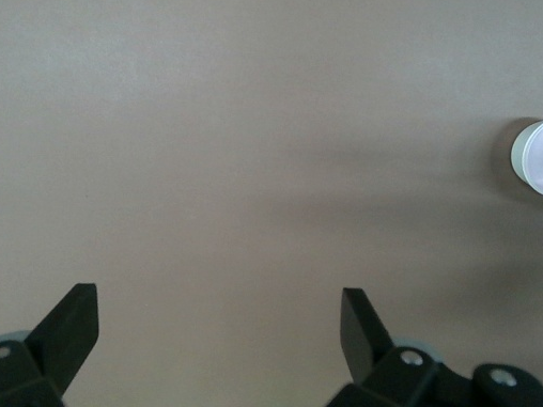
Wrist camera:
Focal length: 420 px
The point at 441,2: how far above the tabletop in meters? Its height is 0.000 meters.
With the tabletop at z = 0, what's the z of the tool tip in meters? The tips are 0.464 meters up.
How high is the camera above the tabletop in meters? The camera is at 0.619 meters.
